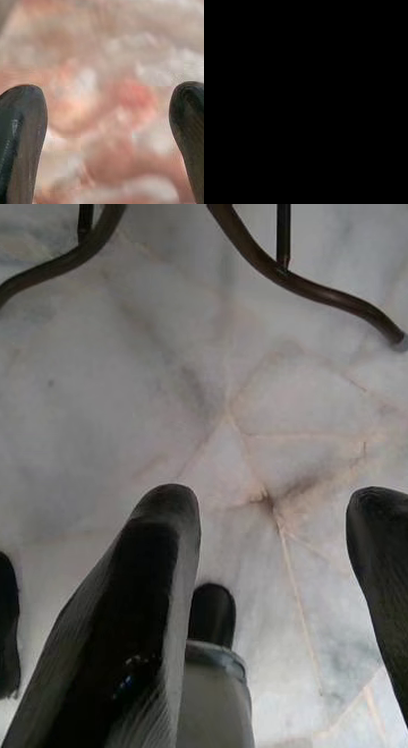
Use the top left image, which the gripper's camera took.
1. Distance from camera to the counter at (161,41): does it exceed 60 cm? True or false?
False
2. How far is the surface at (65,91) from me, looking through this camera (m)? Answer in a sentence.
Measured from the camera, the surface at (65,91) is 0.322 m away.
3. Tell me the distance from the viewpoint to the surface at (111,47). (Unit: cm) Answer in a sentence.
Looking through the camera, the surface at (111,47) is about 38.3 cm away.
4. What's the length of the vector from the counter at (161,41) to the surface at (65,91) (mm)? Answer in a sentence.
In the real scene, the counter at (161,41) and the surface at (65,91) are separated by 140 mm, point to point.
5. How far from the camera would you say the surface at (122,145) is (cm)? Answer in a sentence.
The distance from the camera to the surface at (122,145) is 26.7 cm.
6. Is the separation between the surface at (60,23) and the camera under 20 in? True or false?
True
